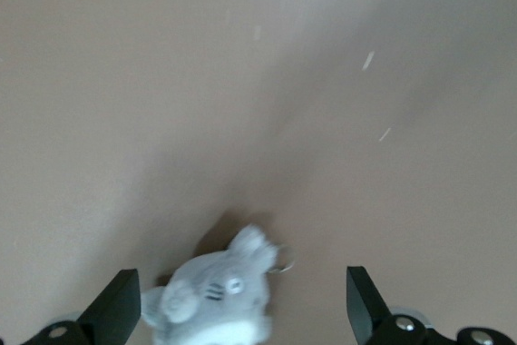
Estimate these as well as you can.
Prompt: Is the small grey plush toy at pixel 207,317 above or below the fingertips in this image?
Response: Below

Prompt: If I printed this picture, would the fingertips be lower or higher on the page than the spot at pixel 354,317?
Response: Higher

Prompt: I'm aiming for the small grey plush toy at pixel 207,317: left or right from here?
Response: Left

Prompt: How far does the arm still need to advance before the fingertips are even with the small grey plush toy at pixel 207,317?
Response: 0.065 m

